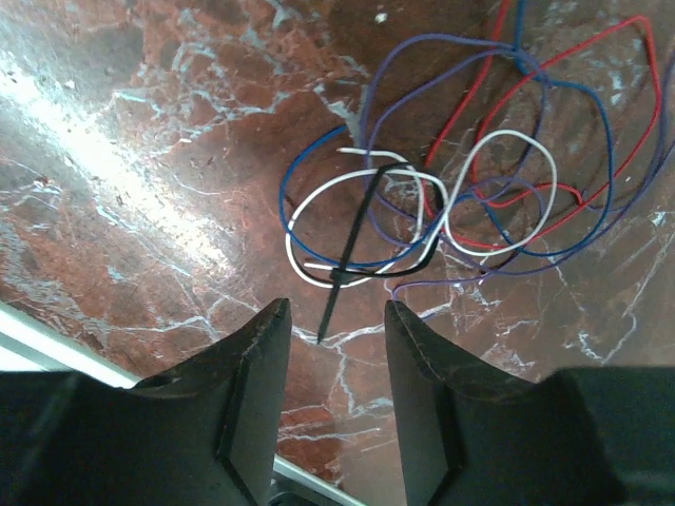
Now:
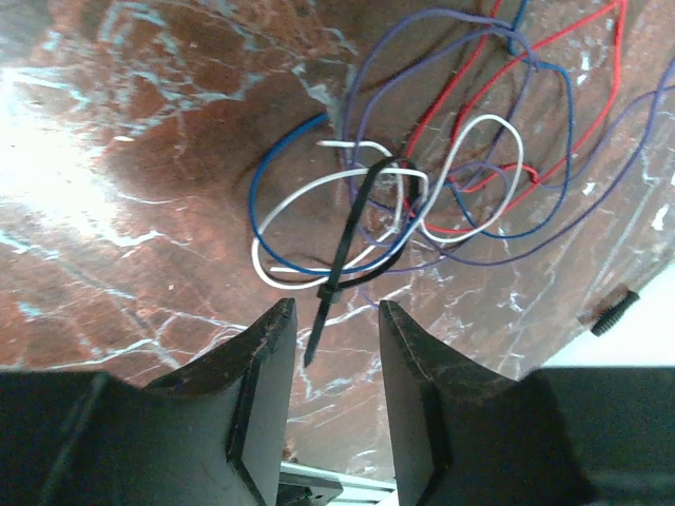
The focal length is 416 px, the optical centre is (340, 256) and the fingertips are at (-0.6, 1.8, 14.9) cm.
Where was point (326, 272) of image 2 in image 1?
[352, 271]
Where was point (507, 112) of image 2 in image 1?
[532, 129]
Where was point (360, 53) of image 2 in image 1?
[371, 75]
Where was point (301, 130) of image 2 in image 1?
[323, 139]
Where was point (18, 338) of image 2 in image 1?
[106, 297]
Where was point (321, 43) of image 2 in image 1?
[336, 68]
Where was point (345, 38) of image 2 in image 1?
[357, 63]
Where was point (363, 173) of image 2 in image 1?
[373, 173]
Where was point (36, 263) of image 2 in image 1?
[121, 234]
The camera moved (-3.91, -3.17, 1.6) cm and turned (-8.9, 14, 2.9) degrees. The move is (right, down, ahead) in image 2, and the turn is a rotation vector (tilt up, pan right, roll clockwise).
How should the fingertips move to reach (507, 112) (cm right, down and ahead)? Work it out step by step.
In image 1: (532, 129)
Lens distortion: small
With the camera's turn undone = (532, 129) rotated by (8.9, -14, -2.9) degrees = (419, 60)
Shift in x = 419 - 507 = -88 px
Pixels from centre = 419 - 340 = 79 px
Depth = (focal length · move right - pixels from centre · move ahead) / shift = (416 · (-3.91) - 79 · 1.6) / (-88) = (-1626.56 - 126.4) / (-88) = -1752.96 / (-88) = 19.9 cm
Right of the camera = (x - centre x) · depth / focal length = (507 - 340) · 19.9 / 416 = 8.0 cm
Down from the camera = (y - centre y) · depth / focal length = (112 - 256) · 19.9 / 416 = -6.9 cm
From the fingertips = (right, down, depth) - fingertips = (8.0, -6.9, 19.9) - (-0.6, 1.8, 14.9) = (8.6, -8.7, 5.0) cm
Between the fingers? no
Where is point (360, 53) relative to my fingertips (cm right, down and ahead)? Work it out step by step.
In image 1: (371, 75)
Lens distortion: small
With the camera's turn undone = (371, 75) rotated by (8.9, -14, -2.9) degrees = (255, -11)
Shift in x = 255 - 360 = -105 px
Pixels from centre = 255 - 340 = -85 px
Depth = (focal length · move right - pixels from centre · move ahead) / shift = (416 · (-3.91) - (-85) · 1.6) / (-105) = (-1626.56 - (-136)) / (-105) = -1490.56 / (-105) = 14.2 cm
Right of the camera = (x - centre x) · depth / focal length = (360 - 340) · 14.2 / 416 = 0.7 cm
Down from the camera = (y - centre y) · depth / focal length = (53 - 256) · 14.2 / 416 = -6.9 cm
From the fingertips = (right, down, depth) - fingertips = (0.7, -6.9, 14.2) - (-0.6, 1.8, 14.9) = (1.3, -8.7, -0.7) cm
Between the fingers? no
